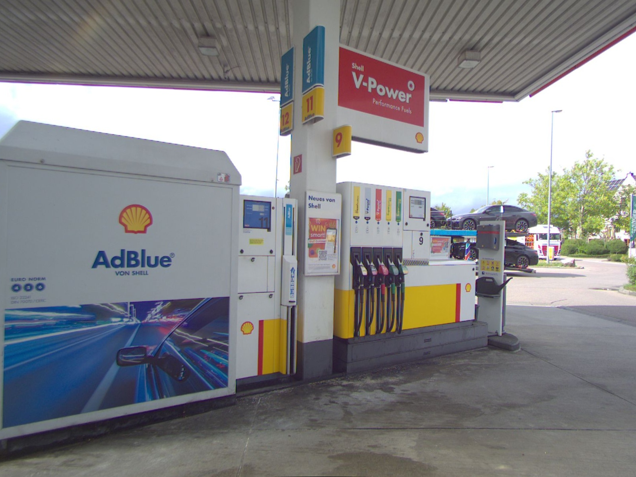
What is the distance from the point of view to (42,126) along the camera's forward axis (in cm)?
291

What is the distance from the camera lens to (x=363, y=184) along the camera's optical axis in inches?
178

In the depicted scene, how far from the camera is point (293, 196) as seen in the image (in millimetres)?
4375

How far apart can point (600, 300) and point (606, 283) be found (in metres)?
7.28

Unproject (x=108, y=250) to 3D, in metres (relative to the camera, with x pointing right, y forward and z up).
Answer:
(-1.63, 3.07, -0.09)

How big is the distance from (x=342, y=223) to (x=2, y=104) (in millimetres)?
3074

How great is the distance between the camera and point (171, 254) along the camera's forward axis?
3337 millimetres

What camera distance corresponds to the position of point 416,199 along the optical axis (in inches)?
199

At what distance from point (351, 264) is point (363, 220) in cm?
53

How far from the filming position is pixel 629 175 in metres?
60.2

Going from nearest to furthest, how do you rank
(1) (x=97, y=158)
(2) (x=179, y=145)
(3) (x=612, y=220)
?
(1) (x=97, y=158)
(2) (x=179, y=145)
(3) (x=612, y=220)

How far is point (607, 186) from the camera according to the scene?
61.9 meters

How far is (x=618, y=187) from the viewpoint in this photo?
201 feet

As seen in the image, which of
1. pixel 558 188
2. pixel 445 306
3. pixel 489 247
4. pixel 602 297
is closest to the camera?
pixel 445 306

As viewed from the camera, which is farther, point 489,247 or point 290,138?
point 489,247

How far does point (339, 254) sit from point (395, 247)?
0.75m

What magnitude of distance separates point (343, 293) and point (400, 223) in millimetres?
1164

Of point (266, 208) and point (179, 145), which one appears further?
point (266, 208)

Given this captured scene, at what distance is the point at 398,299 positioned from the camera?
4737 mm

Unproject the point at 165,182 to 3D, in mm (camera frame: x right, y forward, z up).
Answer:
(-1277, 3298, 453)

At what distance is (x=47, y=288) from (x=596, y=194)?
67107 mm

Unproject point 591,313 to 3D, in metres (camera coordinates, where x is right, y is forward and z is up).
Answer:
(6.46, 9.13, -1.71)

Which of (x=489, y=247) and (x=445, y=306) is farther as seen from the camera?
(x=489, y=247)
